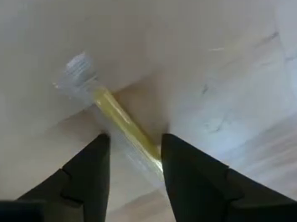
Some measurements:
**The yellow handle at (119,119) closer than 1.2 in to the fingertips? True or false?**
true

